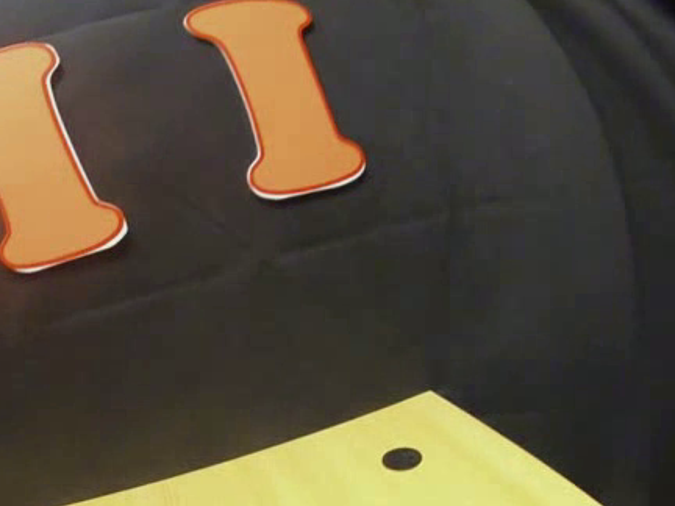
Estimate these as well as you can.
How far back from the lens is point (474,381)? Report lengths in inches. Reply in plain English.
The depth is 33.8 in.
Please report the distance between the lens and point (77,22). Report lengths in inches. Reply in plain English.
It's roughly 20.0 in from the lens.
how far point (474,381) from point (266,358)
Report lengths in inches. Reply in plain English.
About 16.3 in apart.
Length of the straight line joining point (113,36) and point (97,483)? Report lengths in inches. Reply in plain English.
Around 27.1 in, point to point.
